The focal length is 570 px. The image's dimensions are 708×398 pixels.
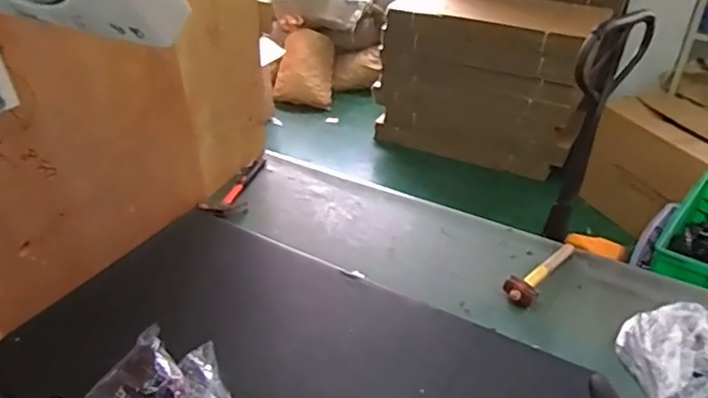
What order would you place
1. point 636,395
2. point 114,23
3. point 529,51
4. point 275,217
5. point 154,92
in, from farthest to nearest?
point 529,51 > point 275,217 > point 154,92 > point 636,395 > point 114,23

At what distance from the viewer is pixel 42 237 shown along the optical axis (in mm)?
1299

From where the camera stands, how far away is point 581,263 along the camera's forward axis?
148.5cm

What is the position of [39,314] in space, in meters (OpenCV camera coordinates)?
(-0.725, 0.270, 1.316)

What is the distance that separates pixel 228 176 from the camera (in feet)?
5.863

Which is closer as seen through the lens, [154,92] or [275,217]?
[154,92]

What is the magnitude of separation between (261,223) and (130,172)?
378 millimetres

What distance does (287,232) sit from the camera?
63.60 inches

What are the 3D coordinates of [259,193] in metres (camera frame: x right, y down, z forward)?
(-0.288, -0.013, 1.760)

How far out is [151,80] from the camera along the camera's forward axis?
1447mm

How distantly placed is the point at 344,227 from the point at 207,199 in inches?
16.55

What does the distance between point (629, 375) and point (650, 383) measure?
1.68 inches

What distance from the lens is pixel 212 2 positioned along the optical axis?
152.5cm

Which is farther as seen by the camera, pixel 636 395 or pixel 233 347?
pixel 233 347

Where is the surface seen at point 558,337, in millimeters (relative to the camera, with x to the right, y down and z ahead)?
(473, 321, 1286)

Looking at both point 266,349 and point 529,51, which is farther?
point 529,51

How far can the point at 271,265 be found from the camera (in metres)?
1.407

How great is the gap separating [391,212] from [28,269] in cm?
93.4

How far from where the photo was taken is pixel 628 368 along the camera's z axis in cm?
119.0

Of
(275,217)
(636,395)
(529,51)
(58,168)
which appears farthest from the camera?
(529,51)

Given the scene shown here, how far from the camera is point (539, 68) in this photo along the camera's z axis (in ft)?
8.916

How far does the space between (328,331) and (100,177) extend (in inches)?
25.91

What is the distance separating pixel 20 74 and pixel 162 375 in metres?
0.662
